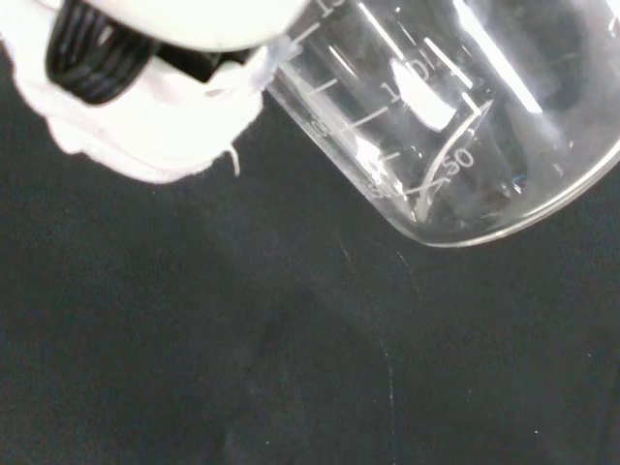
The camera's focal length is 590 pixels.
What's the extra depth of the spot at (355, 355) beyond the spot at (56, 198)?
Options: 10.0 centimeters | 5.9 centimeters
5.9 centimeters
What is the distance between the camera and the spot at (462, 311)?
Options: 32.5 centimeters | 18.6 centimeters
32.5 centimeters
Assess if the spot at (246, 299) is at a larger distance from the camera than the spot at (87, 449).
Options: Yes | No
Yes
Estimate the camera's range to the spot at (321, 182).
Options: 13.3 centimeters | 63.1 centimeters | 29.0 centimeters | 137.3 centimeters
29.0 centimeters
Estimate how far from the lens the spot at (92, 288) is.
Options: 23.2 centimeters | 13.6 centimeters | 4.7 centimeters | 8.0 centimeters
23.2 centimeters
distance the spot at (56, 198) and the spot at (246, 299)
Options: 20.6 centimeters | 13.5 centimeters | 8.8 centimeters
8.8 centimeters
